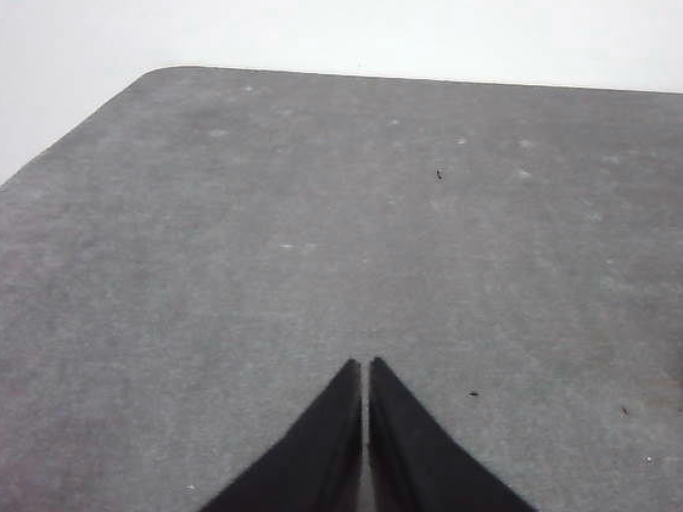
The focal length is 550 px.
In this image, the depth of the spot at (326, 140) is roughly 53.2 centimeters.
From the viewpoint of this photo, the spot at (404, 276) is 35.0 centimeters away.
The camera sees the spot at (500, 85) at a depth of 68.9 centimeters.
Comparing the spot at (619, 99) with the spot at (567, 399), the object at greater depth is the spot at (619, 99).
